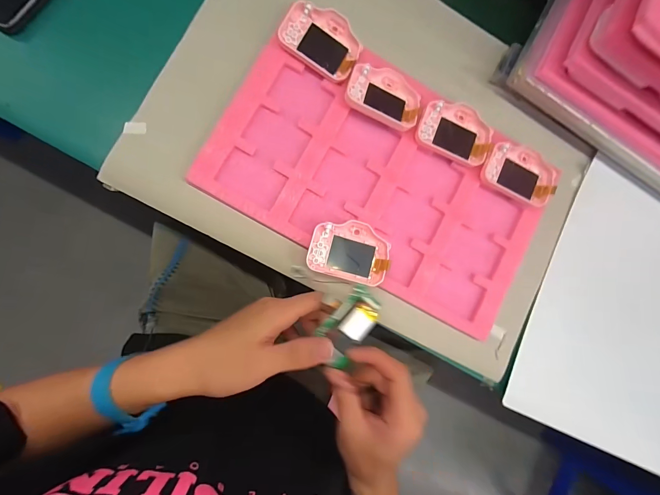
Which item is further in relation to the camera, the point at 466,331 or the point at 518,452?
the point at 518,452

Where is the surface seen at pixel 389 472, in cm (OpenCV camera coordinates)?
(5.8, 21.9, 31.7)

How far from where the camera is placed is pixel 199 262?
487 mm

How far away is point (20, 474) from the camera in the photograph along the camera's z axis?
24.9cm

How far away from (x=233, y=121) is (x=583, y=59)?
360 millimetres

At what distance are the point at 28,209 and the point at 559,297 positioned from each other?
63.53 inches

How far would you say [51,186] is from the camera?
111.7 centimetres

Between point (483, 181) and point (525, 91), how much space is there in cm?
11.0

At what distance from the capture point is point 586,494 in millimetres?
966

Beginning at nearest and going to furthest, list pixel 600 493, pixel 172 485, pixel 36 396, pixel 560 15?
1. pixel 172 485
2. pixel 36 396
3. pixel 560 15
4. pixel 600 493

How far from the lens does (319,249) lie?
1.112ft

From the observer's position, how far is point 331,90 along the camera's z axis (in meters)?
0.357

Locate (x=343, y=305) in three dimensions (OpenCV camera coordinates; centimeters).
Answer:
(1.1, 5.1, 28.6)

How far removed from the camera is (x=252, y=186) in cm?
34.1

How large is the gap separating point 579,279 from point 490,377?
0.509 metres

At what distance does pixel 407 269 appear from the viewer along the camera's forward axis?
0.365m

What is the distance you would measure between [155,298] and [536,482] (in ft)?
4.391

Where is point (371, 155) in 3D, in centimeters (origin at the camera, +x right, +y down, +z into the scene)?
(4.6, -10.2, 36.2)

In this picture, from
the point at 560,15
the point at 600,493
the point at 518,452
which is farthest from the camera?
the point at 518,452

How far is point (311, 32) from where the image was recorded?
1.153ft

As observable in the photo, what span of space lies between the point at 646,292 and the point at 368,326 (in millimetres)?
642

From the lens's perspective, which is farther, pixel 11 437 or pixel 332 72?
pixel 332 72

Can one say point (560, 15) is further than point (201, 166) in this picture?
Yes
